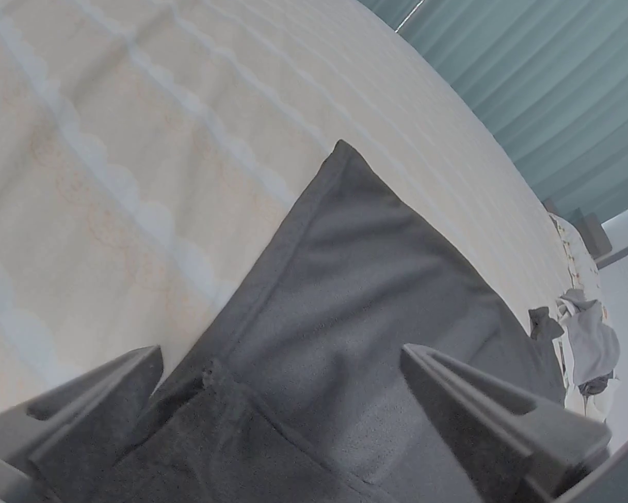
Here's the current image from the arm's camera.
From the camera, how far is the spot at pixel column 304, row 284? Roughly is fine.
Its depth is about 15 centimetres.

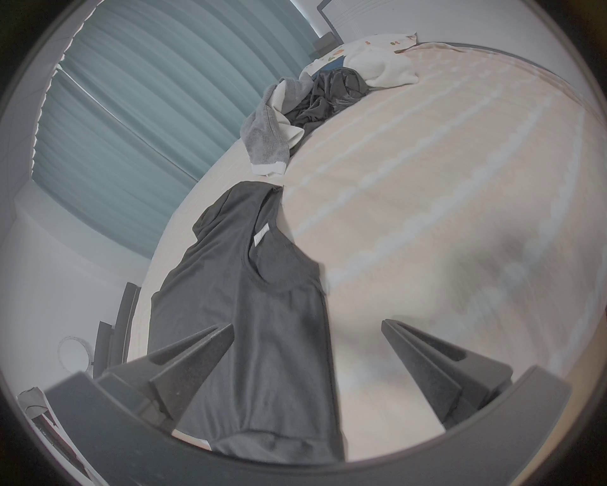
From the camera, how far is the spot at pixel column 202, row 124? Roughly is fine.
Its depth is about 108 centimetres.

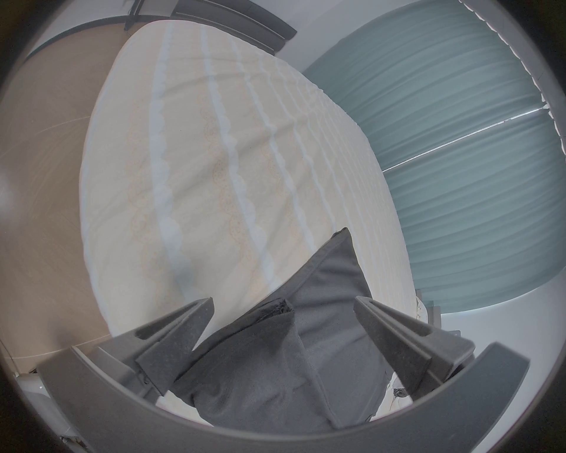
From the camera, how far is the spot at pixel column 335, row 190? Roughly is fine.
Its depth is about 30 centimetres.

